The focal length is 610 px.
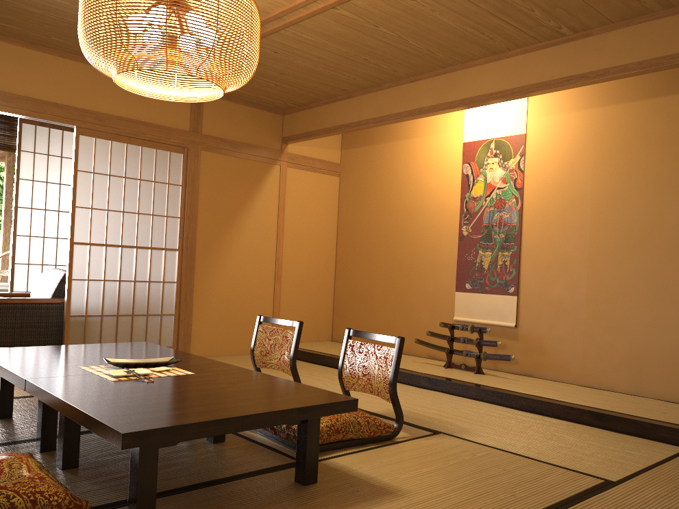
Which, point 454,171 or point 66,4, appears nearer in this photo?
point 66,4

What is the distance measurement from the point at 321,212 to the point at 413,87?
2062 mm

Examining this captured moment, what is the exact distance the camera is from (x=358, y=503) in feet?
7.50

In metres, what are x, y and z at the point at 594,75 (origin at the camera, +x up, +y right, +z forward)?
(1.13, 1.62, 3.87)

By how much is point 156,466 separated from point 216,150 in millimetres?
4156

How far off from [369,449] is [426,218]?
3.24 meters

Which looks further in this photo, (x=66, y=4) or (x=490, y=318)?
(x=490, y=318)

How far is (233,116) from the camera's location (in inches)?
233

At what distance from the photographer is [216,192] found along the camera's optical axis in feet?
19.0

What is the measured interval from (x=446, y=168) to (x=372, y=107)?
0.95 m

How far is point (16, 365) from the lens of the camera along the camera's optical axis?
287 centimetres

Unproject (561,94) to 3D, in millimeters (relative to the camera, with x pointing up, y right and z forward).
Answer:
(1288, 1792, 4923)

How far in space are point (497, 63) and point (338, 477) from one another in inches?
125

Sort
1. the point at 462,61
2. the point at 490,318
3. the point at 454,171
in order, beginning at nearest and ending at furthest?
1. the point at 462,61
2. the point at 490,318
3. the point at 454,171

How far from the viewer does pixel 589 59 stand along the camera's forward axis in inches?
154

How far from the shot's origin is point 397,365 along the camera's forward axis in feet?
10.5

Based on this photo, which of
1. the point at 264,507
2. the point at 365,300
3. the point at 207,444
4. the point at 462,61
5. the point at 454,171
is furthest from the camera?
the point at 365,300

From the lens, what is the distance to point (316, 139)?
260 inches

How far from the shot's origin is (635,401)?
4.11 meters

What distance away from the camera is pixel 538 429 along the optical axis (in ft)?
11.8

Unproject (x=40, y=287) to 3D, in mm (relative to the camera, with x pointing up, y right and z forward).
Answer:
(-301, -2731, 5548)

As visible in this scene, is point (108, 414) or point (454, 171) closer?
point (108, 414)

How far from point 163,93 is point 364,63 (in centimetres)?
213
